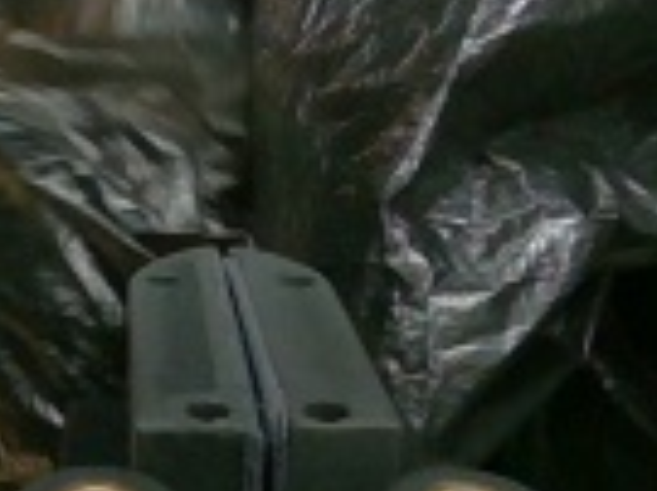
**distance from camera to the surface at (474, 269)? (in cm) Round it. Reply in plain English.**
Close to 12 cm.

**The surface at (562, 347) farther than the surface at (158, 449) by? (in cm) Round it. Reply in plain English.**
It's 4 cm deeper.

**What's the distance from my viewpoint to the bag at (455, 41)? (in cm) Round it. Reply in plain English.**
13 cm, roughly.

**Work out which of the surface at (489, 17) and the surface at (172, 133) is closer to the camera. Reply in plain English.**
The closer one is the surface at (489, 17).

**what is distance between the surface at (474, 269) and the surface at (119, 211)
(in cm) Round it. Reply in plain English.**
roughly 5 cm

